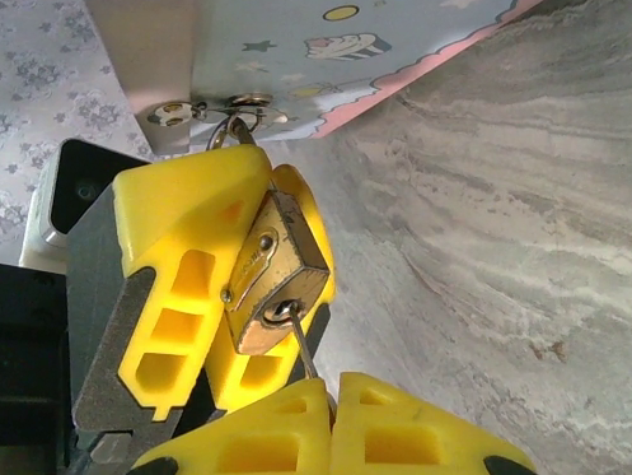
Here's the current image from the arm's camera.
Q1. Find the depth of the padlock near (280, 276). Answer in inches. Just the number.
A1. 4.1

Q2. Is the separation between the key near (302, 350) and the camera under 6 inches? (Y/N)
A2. Y

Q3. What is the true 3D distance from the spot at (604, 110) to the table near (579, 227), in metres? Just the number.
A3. 0.023

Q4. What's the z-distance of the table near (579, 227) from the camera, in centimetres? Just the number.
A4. 9.5

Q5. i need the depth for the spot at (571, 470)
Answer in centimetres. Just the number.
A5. 11.0

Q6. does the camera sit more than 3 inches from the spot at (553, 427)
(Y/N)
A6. Y

